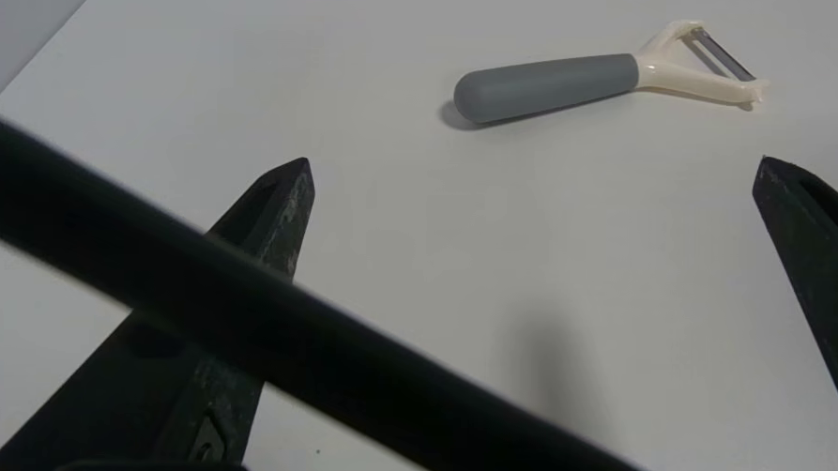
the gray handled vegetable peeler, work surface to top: 2.3 cm
